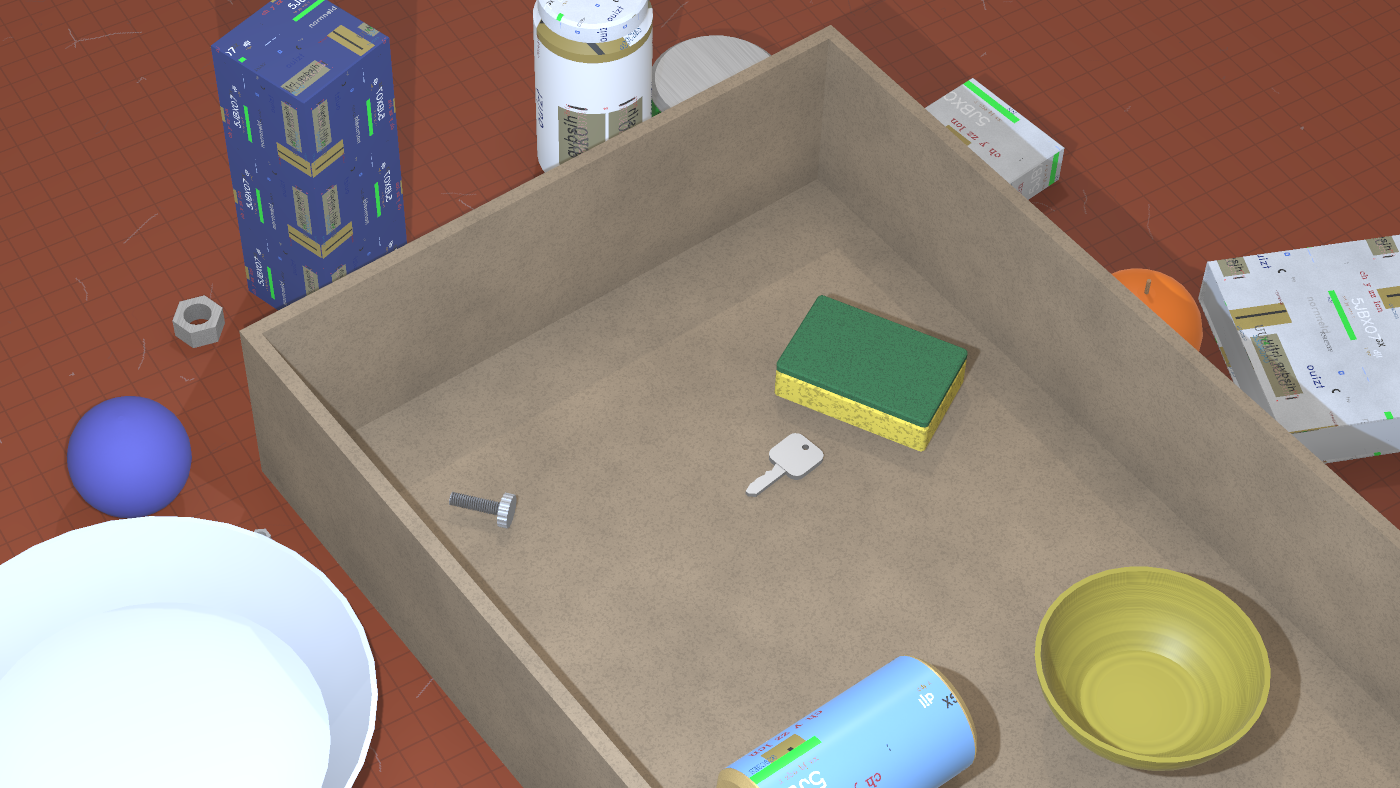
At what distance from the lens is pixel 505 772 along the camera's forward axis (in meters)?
1.430

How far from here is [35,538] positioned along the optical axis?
4.980ft

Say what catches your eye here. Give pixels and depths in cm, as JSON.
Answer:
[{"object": "bolt", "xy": [488, 506], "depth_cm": 152.0}, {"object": "key", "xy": [788, 462], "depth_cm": 155.5}]

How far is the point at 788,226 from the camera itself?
65.94 inches

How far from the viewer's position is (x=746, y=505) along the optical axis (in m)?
1.540

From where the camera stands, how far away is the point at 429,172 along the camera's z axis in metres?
1.701

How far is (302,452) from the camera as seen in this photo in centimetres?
146.8

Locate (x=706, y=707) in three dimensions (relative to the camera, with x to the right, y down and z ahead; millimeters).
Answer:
(3, 164, 1455)

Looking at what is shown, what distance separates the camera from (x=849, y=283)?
64.83 inches

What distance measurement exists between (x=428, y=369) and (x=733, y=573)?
0.215 meters

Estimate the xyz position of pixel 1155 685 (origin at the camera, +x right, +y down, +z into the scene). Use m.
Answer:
(0.241, 0.154, 1.465)

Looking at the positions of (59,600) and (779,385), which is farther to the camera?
(779,385)

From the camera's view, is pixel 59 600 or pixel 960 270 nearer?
pixel 59 600

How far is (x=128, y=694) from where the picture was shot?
57.11 inches

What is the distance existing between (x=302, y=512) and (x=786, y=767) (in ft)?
1.086

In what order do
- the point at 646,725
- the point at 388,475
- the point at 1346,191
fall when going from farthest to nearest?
the point at 1346,191, the point at 388,475, the point at 646,725

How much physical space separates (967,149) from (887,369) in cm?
13.1

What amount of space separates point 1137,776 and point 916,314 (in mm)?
330
